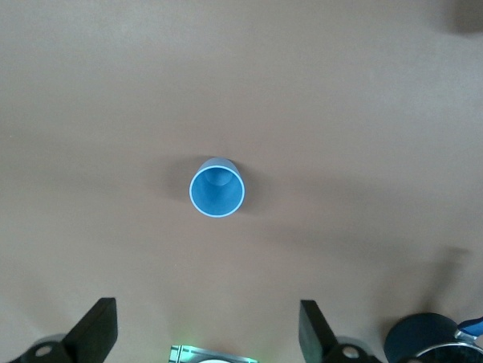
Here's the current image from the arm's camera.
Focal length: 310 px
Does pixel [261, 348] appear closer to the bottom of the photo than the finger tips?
yes
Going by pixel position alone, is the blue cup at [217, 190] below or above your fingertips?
above
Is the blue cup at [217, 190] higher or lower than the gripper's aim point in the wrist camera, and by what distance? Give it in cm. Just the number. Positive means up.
2.3
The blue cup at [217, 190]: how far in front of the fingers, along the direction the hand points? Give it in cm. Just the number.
36.9
